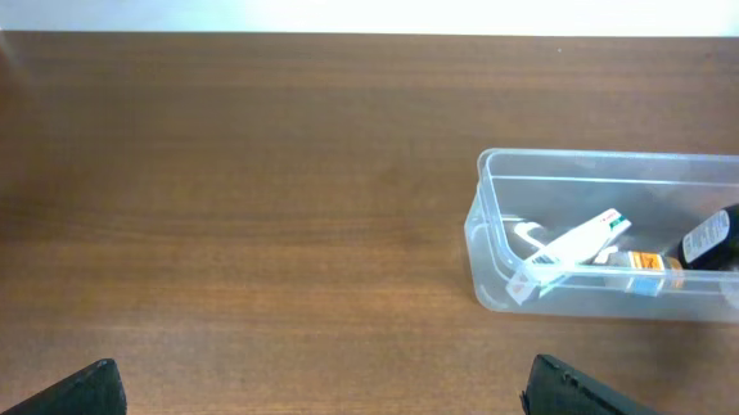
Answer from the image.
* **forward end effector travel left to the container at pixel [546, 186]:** 331 mm
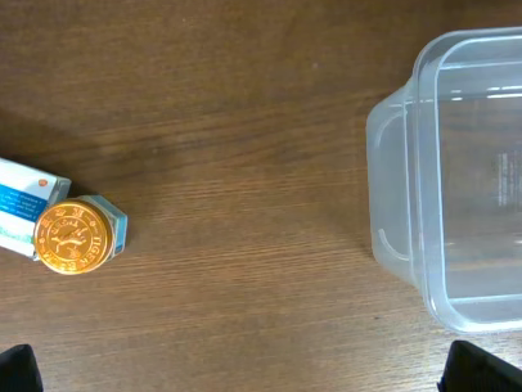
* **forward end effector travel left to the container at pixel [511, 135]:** 208 mm
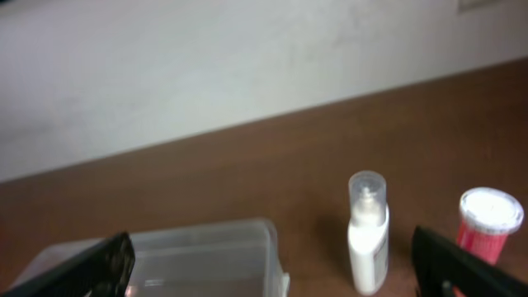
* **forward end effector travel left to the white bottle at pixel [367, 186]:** 122 mm
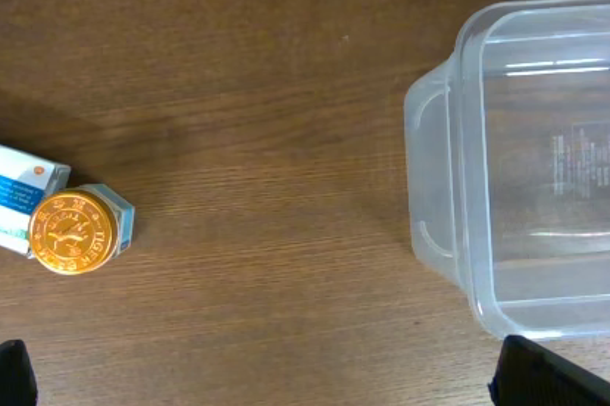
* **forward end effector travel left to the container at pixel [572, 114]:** 208 mm
